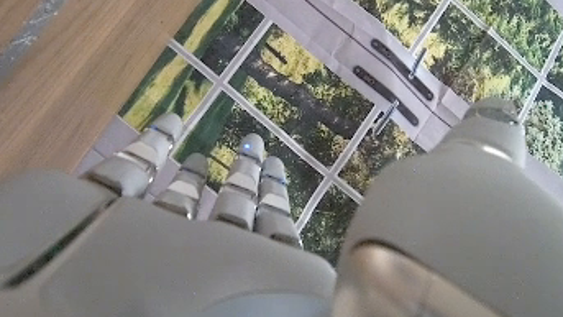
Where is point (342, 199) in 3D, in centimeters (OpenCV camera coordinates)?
(8.7, 5.3, 52.5)

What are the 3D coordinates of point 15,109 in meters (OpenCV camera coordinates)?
(-0.186, -0.032, 0.256)

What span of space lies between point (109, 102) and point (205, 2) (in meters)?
0.195

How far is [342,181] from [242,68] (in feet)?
0.676

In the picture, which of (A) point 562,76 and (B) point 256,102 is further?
(A) point 562,76

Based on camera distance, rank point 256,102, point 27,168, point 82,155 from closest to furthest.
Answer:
1. point 27,168
2. point 82,155
3. point 256,102

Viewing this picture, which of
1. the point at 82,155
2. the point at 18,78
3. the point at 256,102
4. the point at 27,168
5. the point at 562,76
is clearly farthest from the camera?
the point at 562,76

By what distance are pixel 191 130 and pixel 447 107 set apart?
1.251 feet

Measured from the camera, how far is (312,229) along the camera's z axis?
1.709ft

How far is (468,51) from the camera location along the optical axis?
565mm

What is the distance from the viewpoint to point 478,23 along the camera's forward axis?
572 mm

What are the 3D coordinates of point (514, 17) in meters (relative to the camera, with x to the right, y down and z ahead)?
(0.382, -0.214, 0.584)

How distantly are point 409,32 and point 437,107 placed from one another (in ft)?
0.377

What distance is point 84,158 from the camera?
1.494 ft

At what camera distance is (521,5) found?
58.9 centimetres

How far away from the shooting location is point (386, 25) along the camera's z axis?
54.4 centimetres

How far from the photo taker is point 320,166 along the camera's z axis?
0.523 m

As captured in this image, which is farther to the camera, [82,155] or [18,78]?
[82,155]

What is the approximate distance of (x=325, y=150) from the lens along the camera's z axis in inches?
20.66

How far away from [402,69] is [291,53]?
170mm

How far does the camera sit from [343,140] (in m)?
0.527

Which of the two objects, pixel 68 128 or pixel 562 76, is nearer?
pixel 68 128

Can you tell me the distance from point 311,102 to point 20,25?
37.2 centimetres
